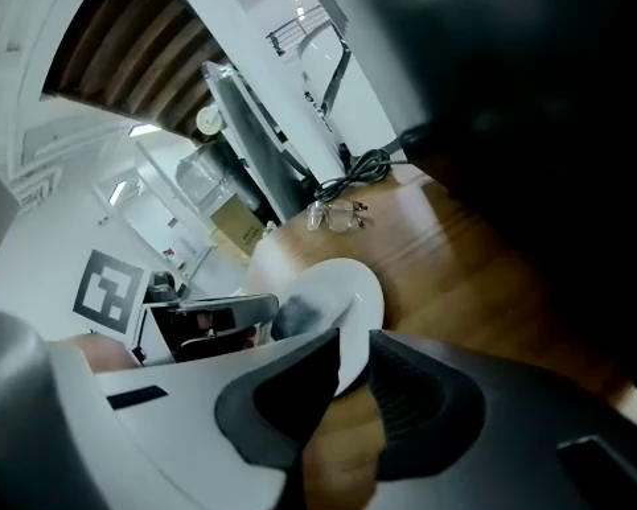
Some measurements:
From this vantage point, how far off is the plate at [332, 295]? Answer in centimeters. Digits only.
20.0
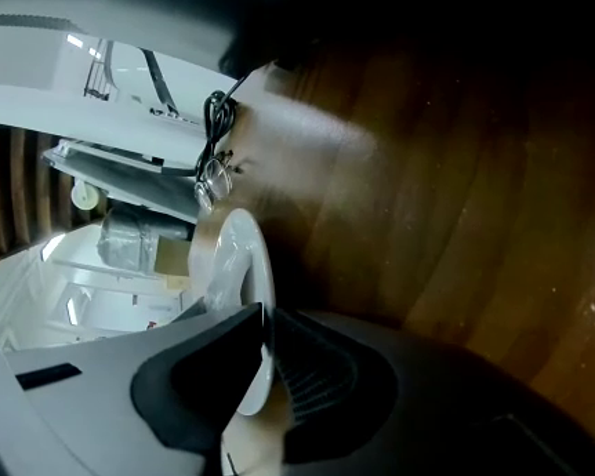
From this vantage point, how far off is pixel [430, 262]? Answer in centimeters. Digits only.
6.2
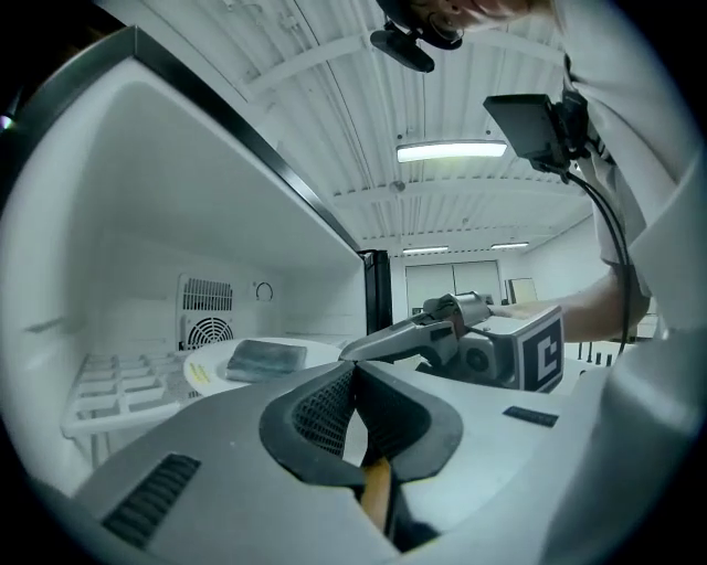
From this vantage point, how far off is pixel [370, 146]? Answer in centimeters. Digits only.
191.2
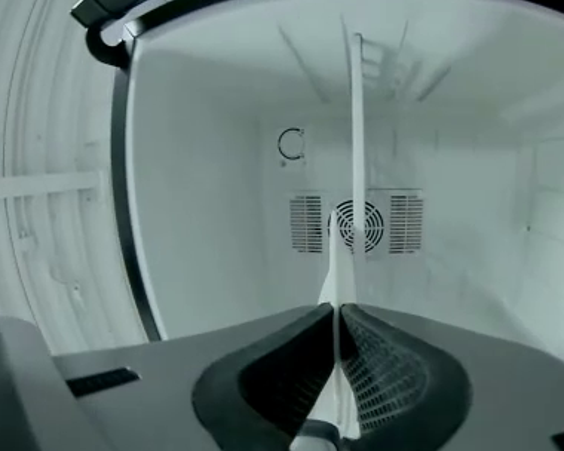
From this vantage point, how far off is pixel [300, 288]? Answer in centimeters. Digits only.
37.5
